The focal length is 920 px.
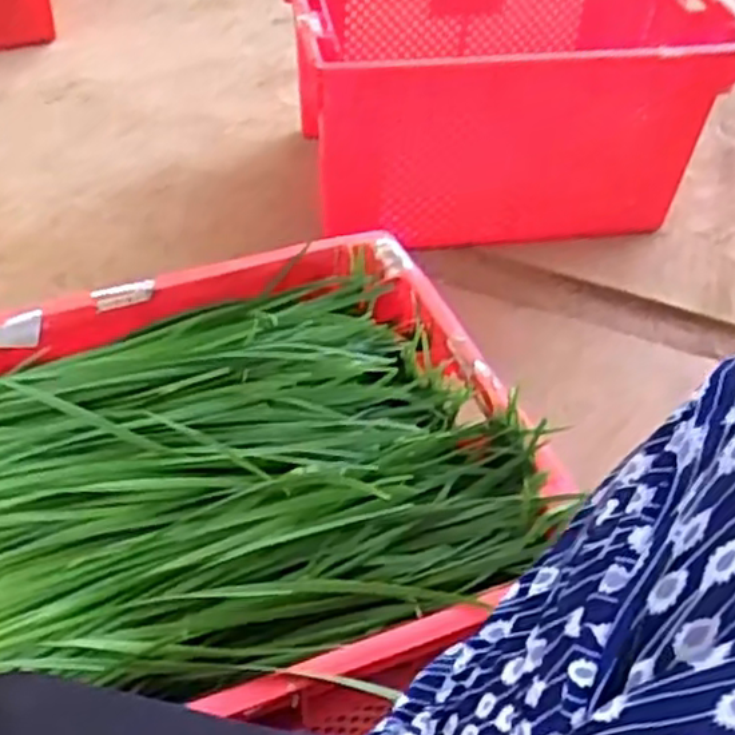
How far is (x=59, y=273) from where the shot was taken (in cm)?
141.2

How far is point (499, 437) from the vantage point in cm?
71.7

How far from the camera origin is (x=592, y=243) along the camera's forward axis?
1381 millimetres

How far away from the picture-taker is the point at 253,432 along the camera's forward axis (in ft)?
2.37

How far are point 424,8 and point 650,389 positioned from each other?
2.296 feet

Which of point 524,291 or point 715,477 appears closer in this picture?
point 715,477

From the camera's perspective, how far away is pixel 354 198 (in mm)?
1320

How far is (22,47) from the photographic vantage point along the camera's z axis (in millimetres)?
1823

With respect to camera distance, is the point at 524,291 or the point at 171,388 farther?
the point at 524,291

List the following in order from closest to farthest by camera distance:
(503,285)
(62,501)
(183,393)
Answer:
(62,501) < (183,393) < (503,285)

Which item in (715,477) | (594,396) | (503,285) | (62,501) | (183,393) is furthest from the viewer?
(503,285)

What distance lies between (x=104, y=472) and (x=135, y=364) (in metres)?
0.12

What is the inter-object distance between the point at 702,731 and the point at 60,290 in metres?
1.33

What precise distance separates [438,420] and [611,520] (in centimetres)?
47.6

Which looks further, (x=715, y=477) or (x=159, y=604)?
(x=159, y=604)

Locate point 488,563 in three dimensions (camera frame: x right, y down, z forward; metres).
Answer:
(0.087, 0.141, 0.667)

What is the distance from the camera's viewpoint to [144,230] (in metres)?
1.47

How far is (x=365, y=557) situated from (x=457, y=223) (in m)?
0.78

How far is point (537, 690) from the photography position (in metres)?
0.29

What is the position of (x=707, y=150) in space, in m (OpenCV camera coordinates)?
(0.563, -0.360, 1.556)

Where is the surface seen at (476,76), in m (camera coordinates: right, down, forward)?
(0.135, -0.360, 1.151)

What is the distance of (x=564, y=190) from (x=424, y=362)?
2.040 ft

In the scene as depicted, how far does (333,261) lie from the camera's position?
2.920 feet
